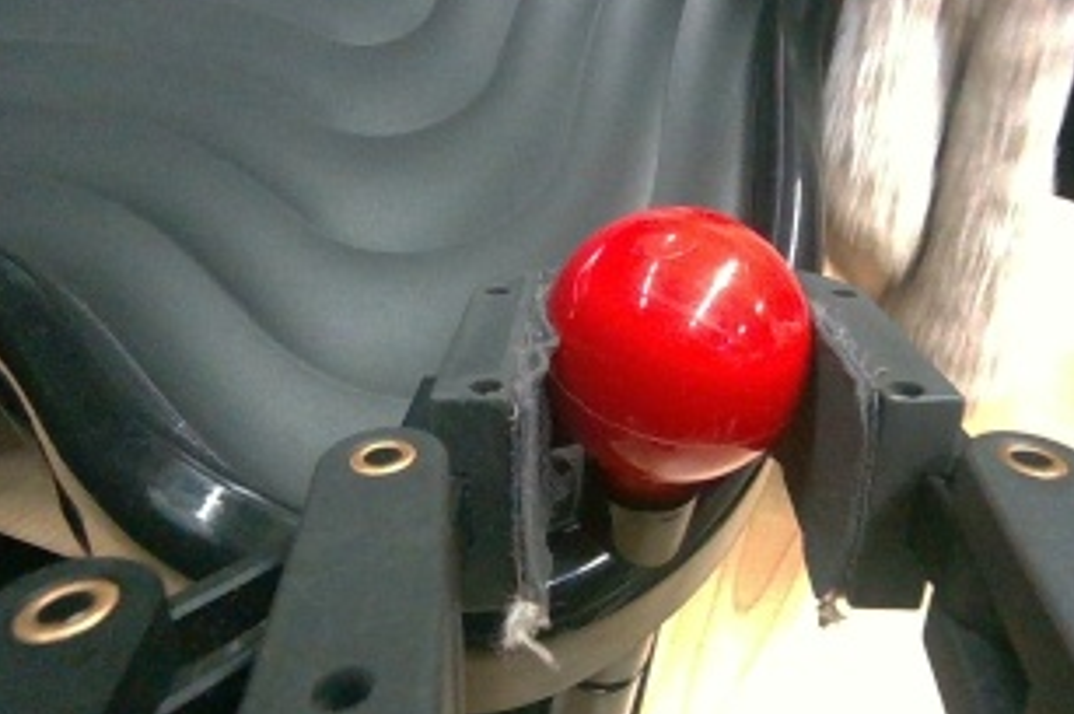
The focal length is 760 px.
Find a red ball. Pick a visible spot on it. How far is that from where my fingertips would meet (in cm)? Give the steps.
Where the fingertips would meet: pixel (656, 362), depth ≈ 11.4 cm
Red ball: pixel (680, 320), depth ≈ 8.3 cm
Forward = object depth - fingertip depth = 8.3 - 11.4 = -3.1 cm
Right of the fingertips ≈ 0.0 cm
Down from the fingertips ≈ -0.7 cm
Distance = √(forward² + right² + down²) = √((-3.1)² + 0.0² + (-0.7)²) = 3.2 cm
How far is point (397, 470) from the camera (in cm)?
7.2
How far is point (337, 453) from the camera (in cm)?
7.5
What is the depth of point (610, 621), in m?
0.096
